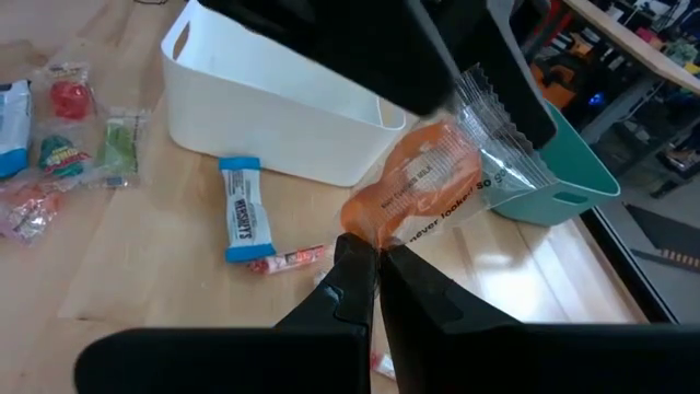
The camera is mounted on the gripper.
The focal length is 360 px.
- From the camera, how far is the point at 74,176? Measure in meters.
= 0.226
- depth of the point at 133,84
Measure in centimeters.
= 32.3
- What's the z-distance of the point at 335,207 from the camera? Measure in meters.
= 0.321
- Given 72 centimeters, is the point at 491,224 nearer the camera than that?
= yes
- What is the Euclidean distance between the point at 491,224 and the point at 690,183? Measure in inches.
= 158.0
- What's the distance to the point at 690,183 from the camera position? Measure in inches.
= 124.4
